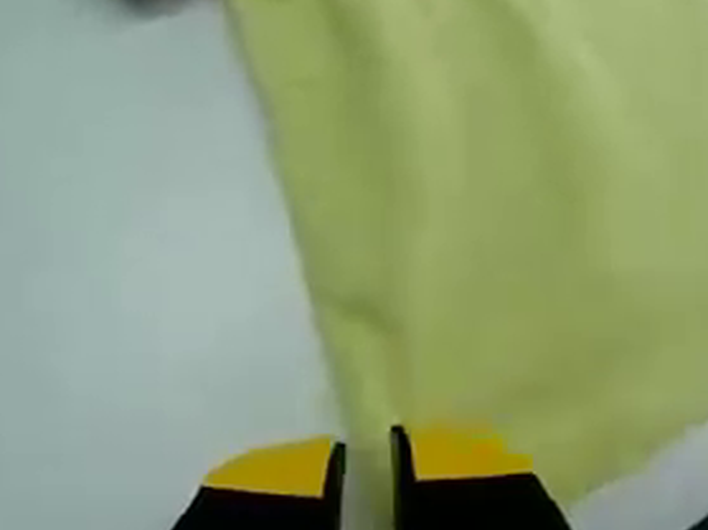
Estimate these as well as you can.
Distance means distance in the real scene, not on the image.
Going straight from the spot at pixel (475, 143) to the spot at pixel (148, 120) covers 11 centimeters.
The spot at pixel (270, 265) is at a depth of 15 centimeters.
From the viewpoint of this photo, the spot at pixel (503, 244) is 16 centimeters away.
